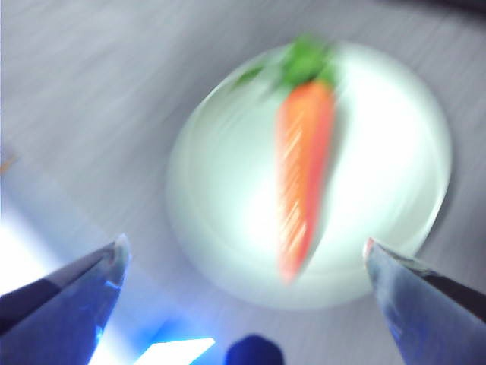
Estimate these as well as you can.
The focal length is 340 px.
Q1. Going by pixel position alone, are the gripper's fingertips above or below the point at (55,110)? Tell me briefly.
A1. In the image, the gripper's fingertips are below the point at (55,110).

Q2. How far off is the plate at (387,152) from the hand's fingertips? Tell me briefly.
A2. 6.5 in from the fingertips.

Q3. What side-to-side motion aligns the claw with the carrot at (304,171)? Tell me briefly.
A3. Best guess: 1.5 in right.

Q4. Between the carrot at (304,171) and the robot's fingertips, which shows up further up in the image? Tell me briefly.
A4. In the image, the carrot at (304,171) appears further up.

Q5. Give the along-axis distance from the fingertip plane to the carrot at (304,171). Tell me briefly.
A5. Approx. 4.3 in.

